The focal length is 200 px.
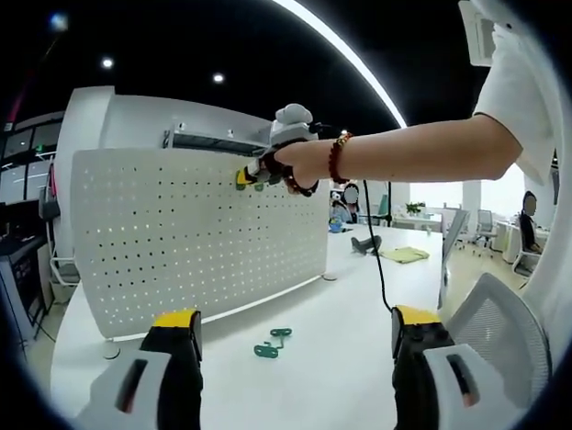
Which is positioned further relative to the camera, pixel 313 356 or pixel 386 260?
pixel 386 260

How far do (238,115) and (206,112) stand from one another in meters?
0.624

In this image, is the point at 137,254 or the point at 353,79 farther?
the point at 353,79

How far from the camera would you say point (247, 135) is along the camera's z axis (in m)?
3.205

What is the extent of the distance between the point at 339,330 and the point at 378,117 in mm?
4709

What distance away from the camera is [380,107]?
3323 millimetres

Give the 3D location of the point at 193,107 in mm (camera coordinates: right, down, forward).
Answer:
(-1454, -1668, 2446)

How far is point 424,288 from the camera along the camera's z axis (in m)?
0.483

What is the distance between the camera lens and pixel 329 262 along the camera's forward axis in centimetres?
82.5

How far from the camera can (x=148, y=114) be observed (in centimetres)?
195.2

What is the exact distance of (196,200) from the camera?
0.356 m

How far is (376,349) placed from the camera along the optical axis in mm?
275

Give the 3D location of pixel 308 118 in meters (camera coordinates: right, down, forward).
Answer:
(0.036, -0.163, 0.301)

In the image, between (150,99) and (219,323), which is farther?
(150,99)

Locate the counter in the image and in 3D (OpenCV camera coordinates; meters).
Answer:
[342,362], at (0.097, 0.257, 0.257)

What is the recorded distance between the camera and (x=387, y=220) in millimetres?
2079

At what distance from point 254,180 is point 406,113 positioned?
4.421 metres

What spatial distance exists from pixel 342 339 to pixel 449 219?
603.1 centimetres
